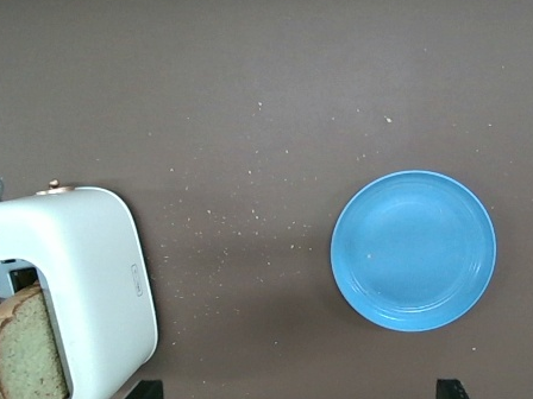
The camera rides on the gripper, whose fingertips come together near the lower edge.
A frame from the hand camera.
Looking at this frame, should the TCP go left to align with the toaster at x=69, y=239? yep
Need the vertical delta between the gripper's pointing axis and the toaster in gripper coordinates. 1.7 centimetres up
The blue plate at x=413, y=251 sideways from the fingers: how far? 11.1 centimetres to the right
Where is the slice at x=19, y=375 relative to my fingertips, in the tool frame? 24.5 centimetres to the left, then 8.8 centimetres down, then 20.2 centimetres forward
